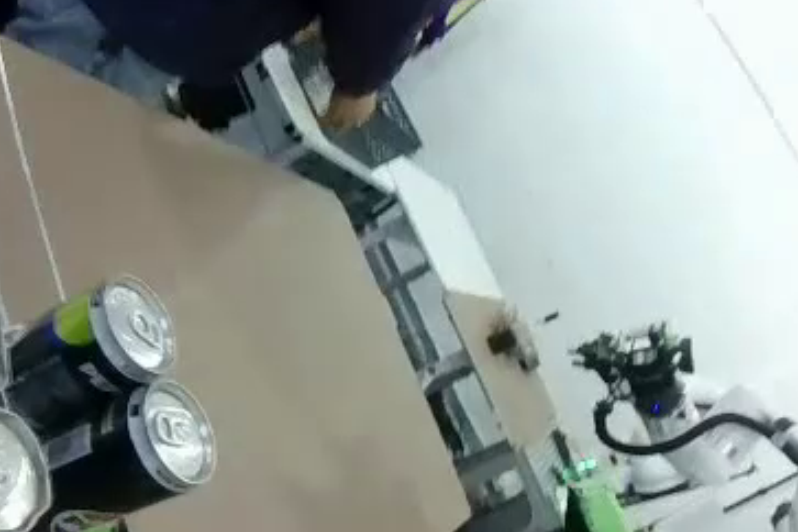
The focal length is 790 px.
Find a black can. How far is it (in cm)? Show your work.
Position in the image: (137, 456)
Edges: (97, 418), (133, 511)
Size in the image = √((133 − 97)² + (511 − 418)²) = 100 px
True size ≈ 4.9 cm
Distance from the camera = focal length × true size ÷ size in the image = 790 × 4.9 ÷ 100 = 38.7 cm
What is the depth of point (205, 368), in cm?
72.5
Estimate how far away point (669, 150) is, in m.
4.377
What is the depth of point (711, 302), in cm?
420.0
